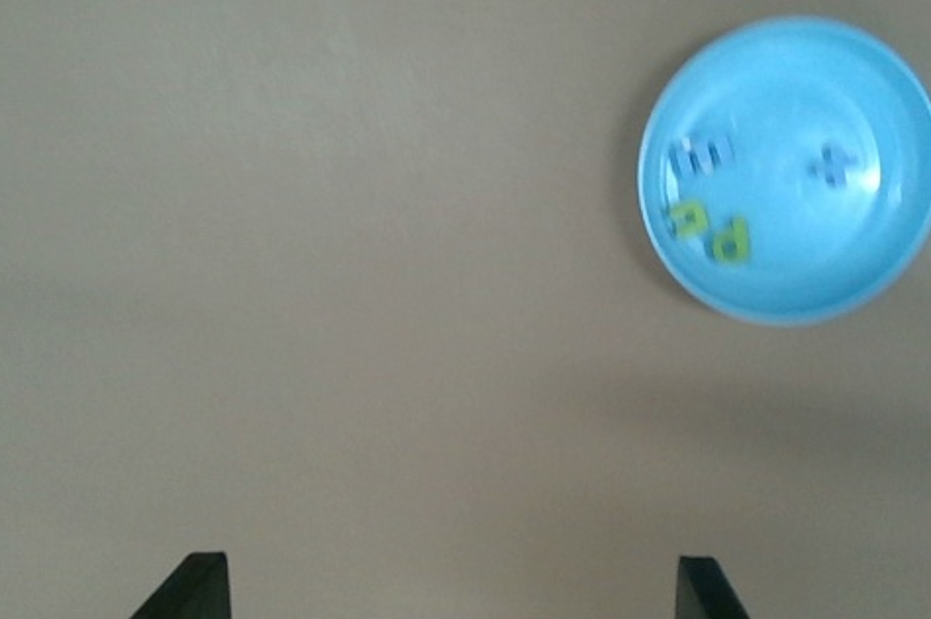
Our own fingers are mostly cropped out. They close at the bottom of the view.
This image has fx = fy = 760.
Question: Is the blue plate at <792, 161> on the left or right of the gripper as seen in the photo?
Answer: Right.

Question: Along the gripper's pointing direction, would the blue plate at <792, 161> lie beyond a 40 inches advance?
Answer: No.

